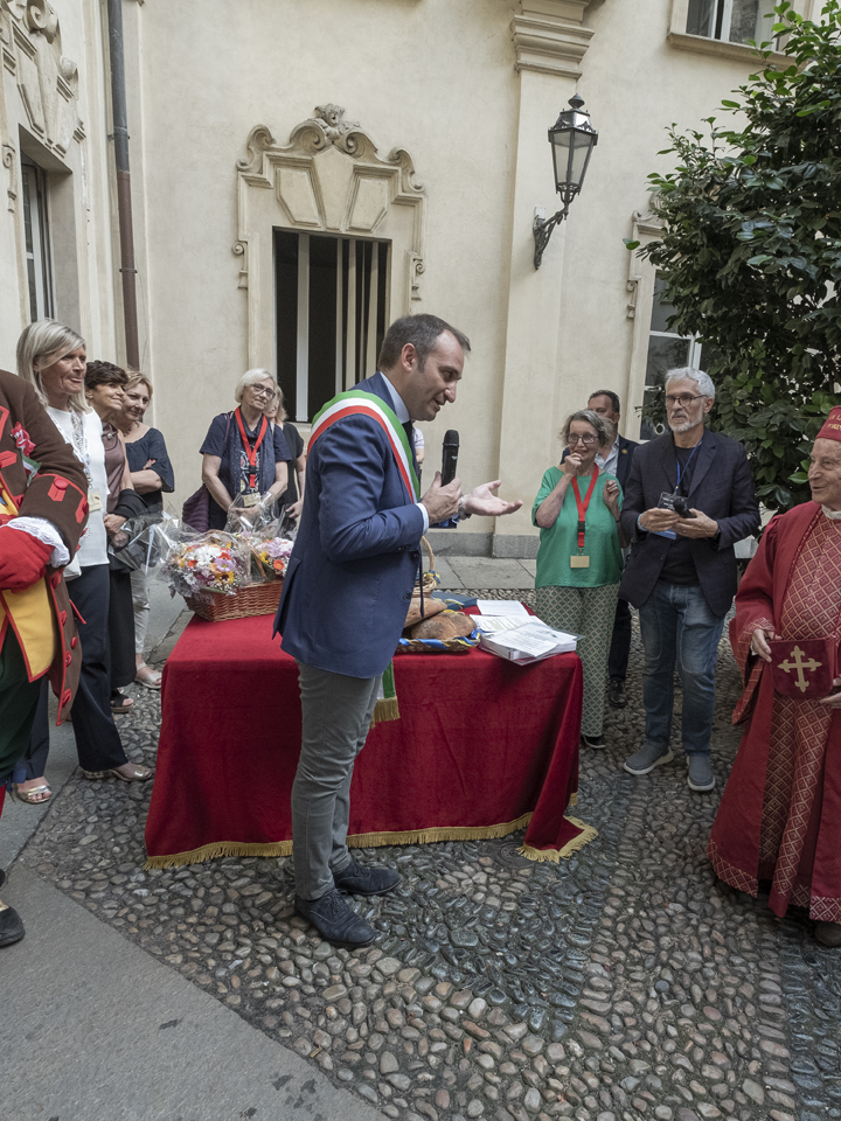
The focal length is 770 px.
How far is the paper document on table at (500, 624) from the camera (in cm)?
342.6
